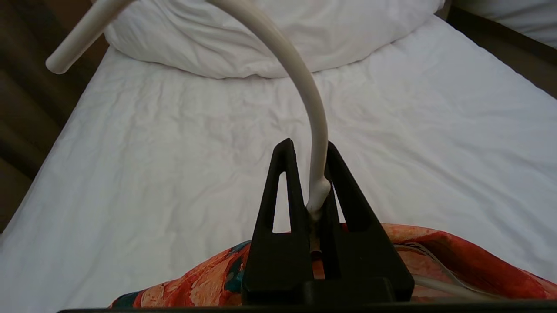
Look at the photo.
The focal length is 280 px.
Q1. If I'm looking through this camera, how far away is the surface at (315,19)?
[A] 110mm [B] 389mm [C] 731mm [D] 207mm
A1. [C]

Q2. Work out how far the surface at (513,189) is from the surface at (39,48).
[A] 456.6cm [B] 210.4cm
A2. [B]

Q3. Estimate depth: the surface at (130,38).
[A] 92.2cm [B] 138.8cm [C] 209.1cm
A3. [A]

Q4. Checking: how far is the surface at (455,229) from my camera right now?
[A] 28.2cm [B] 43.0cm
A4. [B]

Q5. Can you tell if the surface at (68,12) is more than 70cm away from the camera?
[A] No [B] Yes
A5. [B]

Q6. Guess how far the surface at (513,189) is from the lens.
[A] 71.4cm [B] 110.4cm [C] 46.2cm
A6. [C]

